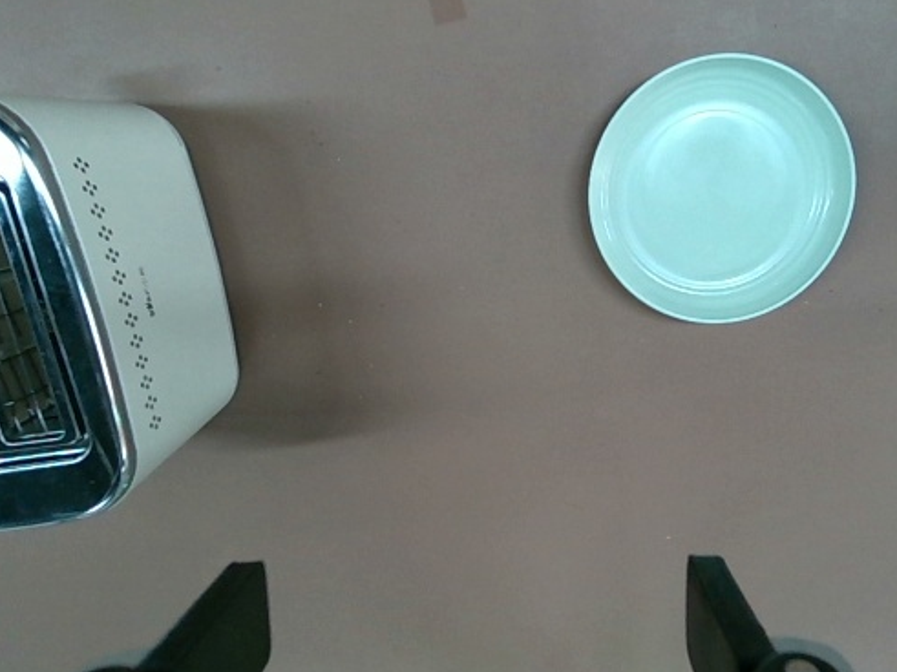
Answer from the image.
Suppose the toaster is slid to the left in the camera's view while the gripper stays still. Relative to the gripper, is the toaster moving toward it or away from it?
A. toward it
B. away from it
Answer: B
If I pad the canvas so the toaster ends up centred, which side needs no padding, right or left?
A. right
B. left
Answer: A
